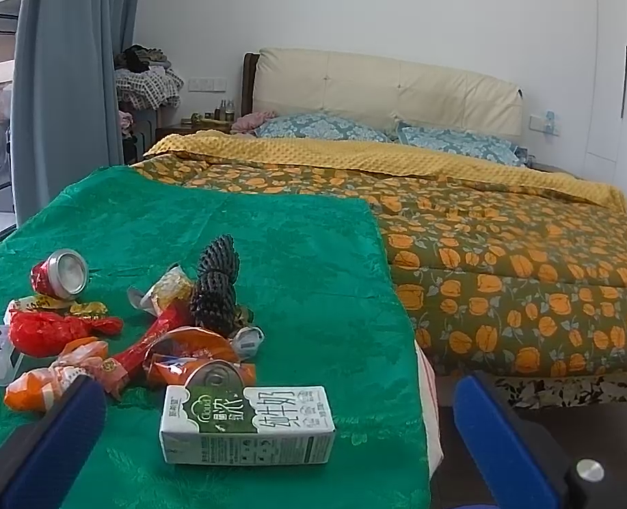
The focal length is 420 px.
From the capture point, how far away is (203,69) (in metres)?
2.514

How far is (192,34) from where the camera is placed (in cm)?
242.8

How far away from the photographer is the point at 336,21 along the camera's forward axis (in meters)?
2.333

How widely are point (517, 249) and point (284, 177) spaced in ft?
2.085

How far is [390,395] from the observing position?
35.6 cm

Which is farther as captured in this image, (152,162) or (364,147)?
(364,147)

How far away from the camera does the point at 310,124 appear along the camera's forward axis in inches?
84.71

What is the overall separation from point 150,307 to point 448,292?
0.479m

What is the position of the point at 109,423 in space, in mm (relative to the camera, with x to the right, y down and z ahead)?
(-159, 133, 284)

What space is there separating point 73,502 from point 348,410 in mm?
230

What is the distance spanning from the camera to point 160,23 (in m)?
2.404

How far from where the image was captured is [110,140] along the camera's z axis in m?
2.002

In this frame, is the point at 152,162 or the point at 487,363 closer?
the point at 487,363

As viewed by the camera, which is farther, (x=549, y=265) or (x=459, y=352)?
(x=549, y=265)

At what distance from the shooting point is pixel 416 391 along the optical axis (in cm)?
35.9

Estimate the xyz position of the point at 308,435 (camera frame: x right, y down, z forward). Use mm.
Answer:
(-2, 122, 267)

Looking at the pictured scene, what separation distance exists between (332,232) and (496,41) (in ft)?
7.615

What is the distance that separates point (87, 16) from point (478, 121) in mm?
2255

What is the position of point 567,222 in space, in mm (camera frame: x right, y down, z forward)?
(714, -93, 1024)

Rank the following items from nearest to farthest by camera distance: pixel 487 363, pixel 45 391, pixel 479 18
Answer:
pixel 45 391 → pixel 487 363 → pixel 479 18

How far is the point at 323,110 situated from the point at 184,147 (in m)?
1.266

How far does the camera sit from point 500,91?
7.481 feet

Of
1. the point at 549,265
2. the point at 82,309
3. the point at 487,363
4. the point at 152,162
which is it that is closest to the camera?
the point at 82,309
